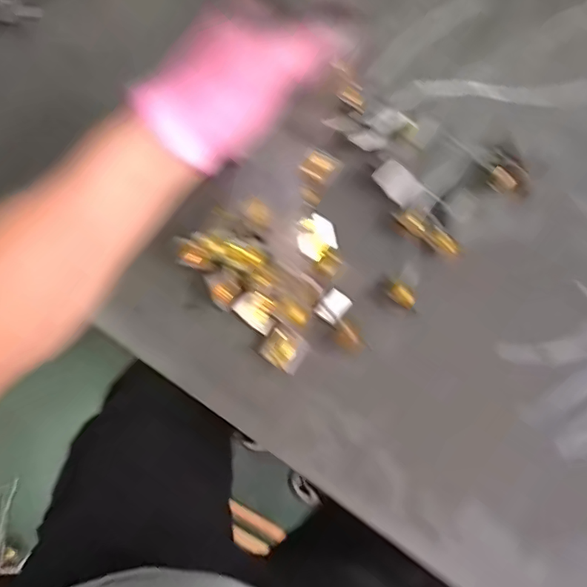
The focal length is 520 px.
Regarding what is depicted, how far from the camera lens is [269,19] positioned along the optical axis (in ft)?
0.814

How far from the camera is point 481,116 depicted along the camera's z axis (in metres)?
0.575

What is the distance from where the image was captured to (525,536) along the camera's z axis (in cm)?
48.0

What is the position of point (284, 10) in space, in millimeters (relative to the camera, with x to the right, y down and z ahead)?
(-4, -134, 248)

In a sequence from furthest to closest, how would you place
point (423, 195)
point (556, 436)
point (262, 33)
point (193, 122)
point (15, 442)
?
1. point (15, 442)
2. point (423, 195)
3. point (556, 436)
4. point (193, 122)
5. point (262, 33)

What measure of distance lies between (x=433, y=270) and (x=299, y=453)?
231 millimetres

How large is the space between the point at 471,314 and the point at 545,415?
118 millimetres

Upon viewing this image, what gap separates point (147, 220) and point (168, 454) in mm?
290

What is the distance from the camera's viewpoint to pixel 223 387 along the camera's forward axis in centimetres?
52.3

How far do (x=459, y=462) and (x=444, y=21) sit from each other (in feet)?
1.538

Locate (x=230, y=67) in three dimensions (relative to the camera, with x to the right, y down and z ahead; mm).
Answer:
(-31, -111, 256)

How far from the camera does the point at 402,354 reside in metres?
0.539

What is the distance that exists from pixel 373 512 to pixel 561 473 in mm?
179

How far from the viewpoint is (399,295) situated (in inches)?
20.52

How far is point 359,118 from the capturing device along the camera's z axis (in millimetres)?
595

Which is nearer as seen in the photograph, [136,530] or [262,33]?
[262,33]

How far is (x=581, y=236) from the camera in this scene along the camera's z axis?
54.6cm

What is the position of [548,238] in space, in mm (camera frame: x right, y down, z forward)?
(266, -58, 546)

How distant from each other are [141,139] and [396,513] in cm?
39.3

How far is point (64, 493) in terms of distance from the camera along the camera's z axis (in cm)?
54.5

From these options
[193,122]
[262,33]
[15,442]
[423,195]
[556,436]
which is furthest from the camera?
[15,442]

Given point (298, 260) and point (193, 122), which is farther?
point (298, 260)
